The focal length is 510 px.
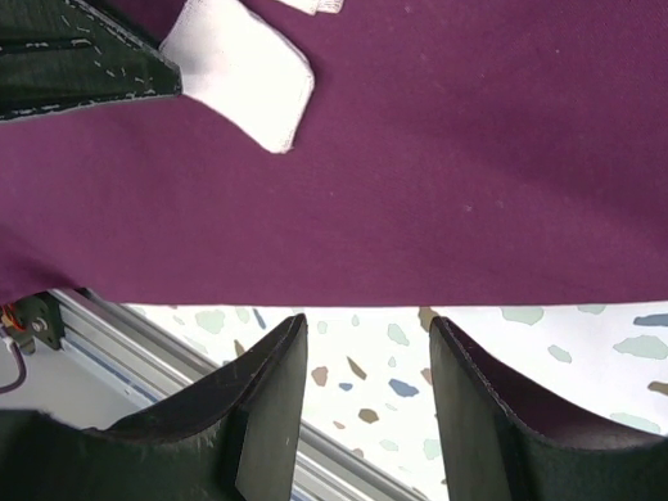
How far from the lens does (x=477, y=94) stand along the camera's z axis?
18.7 centimetres

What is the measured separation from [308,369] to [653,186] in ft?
0.739

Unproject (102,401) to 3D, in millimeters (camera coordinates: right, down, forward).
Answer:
(-240, 157, 534)

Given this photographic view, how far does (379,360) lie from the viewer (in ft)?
0.939

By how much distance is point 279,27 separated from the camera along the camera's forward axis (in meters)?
0.219

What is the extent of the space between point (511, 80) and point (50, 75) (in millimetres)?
171

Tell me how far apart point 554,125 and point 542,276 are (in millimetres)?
64

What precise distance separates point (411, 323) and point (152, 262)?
194 millimetres

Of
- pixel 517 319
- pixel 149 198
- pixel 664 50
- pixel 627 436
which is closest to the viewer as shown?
pixel 627 436

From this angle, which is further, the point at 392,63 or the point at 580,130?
the point at 392,63

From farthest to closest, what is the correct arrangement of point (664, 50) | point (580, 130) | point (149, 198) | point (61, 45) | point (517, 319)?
point (149, 198), point (517, 319), point (61, 45), point (580, 130), point (664, 50)

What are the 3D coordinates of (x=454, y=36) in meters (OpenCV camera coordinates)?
(0.044, -0.077, 0.182)

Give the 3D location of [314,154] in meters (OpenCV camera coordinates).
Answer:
(-0.009, -0.045, 0.241)

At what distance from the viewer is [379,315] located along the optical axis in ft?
0.885

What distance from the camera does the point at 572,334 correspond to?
0.213 meters

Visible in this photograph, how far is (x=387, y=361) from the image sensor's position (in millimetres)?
283

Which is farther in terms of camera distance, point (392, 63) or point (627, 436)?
point (392, 63)

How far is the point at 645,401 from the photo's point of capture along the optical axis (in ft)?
0.683

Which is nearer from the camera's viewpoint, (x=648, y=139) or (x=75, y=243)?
(x=648, y=139)

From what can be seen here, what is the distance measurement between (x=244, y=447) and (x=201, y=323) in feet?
0.991

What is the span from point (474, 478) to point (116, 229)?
0.331 meters

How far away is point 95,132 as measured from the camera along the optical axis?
1.055 ft

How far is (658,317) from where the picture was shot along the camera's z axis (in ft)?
0.620
